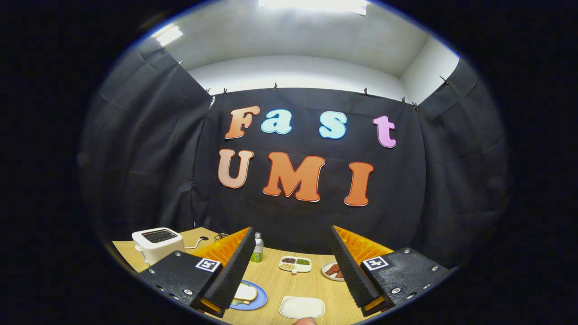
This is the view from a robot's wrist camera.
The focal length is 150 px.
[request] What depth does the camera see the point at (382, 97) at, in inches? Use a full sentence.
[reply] The camera sees the point at (382, 97) at a depth of 43.4 inches.
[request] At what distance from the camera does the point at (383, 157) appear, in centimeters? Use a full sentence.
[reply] The z-distance from the camera to the point at (383, 157) is 89.9 centimeters.
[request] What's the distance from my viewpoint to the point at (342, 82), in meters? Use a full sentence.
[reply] The estimated depth of the point at (342, 82) from the camera is 1.597 meters.
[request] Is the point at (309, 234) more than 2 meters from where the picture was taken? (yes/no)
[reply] No.
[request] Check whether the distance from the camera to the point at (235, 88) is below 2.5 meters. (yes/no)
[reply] Yes.
